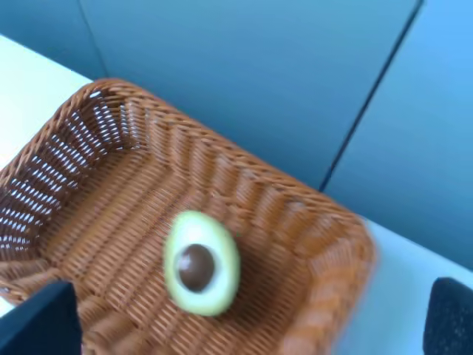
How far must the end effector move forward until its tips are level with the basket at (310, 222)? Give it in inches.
9.7 inches
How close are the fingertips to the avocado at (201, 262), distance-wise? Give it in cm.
24.5 centimetres
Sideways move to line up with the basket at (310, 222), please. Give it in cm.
Right: 6.9 centimetres
